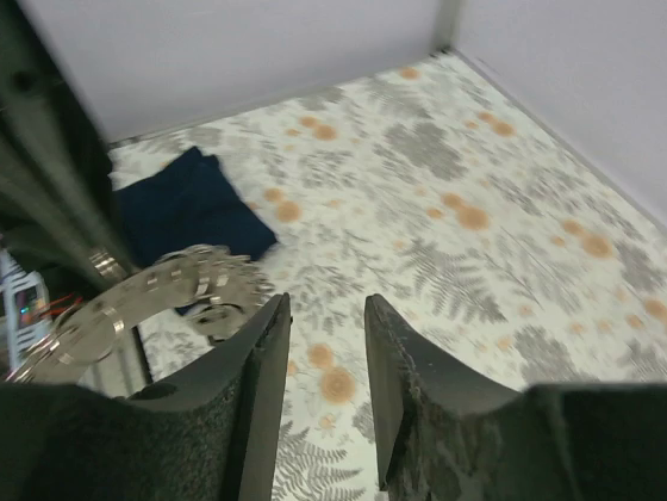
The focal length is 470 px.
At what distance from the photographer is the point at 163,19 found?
2.292ft

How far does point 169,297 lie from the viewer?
0.592 ft

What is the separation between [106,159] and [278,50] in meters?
0.670

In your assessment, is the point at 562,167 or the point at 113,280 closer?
the point at 113,280

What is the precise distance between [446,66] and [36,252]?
860mm

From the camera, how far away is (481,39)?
0.883 meters

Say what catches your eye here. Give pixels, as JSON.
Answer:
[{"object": "chain", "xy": [166, 289]}]

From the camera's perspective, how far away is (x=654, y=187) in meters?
0.679

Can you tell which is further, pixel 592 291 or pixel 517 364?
pixel 592 291

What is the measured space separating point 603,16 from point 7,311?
34.92 inches

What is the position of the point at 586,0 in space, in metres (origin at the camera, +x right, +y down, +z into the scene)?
(0.368, -0.363, 0.667)

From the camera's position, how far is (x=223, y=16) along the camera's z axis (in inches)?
28.94

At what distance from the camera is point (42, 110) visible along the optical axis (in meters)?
0.172

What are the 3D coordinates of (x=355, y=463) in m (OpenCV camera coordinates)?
(0.022, 0.214, 0.470)

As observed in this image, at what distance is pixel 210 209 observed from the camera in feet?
2.012

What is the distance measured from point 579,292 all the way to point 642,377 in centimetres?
11.8

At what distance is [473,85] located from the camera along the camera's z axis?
0.864 metres

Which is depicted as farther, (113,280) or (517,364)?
(517,364)
